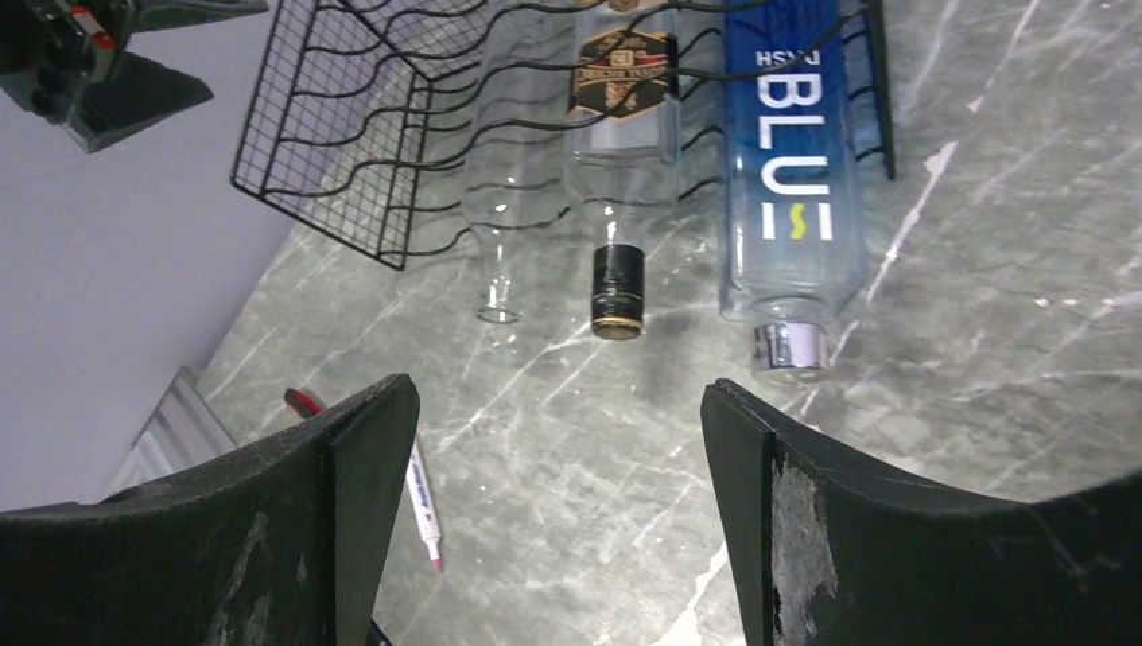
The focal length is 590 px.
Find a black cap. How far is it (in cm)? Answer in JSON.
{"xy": [620, 259], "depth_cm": 31.0}
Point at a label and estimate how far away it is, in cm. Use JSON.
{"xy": [624, 54], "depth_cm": 32.5}
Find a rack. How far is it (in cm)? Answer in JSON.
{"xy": [366, 90], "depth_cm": 60.1}
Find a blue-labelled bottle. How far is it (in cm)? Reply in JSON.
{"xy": [795, 269], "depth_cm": 25.8}
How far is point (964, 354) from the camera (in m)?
0.283
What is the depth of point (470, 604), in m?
0.362
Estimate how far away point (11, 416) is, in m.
0.497
